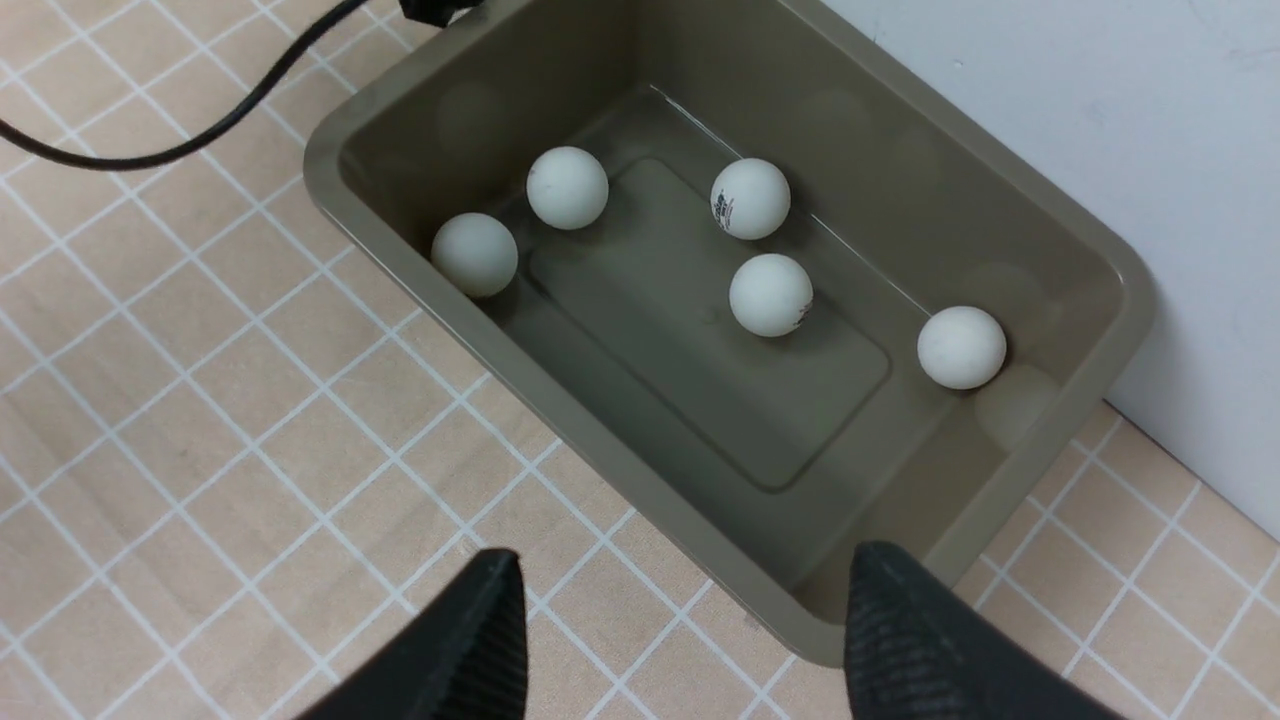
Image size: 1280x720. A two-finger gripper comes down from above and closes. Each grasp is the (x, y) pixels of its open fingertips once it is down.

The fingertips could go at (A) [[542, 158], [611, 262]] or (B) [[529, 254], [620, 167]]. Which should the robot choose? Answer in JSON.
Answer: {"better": "B", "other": "blocked"}

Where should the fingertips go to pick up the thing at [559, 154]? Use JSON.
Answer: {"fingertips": [[557, 271], [582, 141]]}

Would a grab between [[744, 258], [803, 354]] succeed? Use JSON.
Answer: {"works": true}

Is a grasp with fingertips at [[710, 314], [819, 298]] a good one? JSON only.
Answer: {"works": true}

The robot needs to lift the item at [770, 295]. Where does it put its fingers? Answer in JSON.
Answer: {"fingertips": [[709, 284], [819, 335]]}

